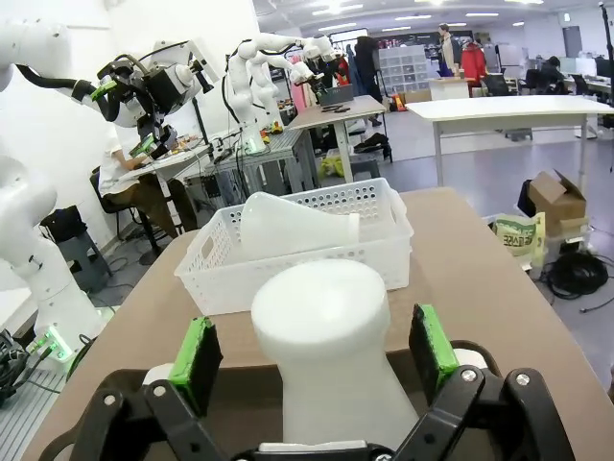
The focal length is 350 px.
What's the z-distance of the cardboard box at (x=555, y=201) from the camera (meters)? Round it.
About 1.5 m.
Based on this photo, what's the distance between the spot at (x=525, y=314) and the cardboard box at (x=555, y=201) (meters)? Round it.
About 1.6 m.
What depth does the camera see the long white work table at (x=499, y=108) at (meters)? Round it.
About 1.4 m.
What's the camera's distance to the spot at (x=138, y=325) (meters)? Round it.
About 0.5 m.
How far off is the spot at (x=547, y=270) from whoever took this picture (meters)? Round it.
About 1.6 m.
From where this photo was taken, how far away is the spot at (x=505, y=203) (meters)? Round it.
About 2.4 m.
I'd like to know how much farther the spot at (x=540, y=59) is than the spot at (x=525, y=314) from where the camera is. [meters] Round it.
About 4.5 m.
